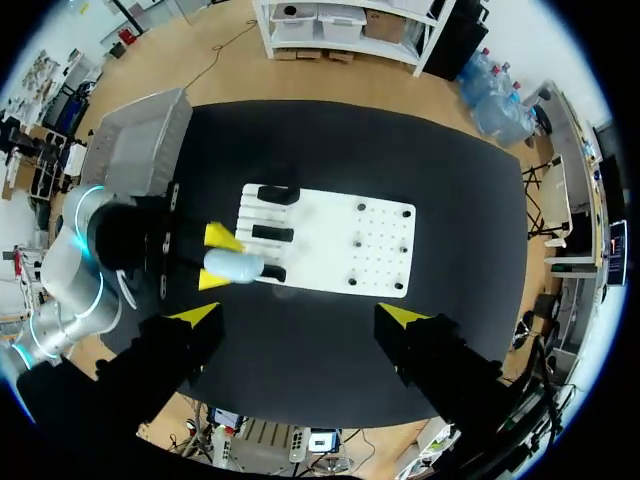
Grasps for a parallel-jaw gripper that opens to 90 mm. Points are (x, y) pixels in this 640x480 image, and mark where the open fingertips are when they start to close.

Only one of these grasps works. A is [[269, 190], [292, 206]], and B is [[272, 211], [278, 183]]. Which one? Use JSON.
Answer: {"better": "B", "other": "too_narrow"}

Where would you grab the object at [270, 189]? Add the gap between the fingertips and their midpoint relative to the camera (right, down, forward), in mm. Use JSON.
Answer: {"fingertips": [[277, 212], [283, 184]], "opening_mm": 48, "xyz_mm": [-42, -56, 334]}

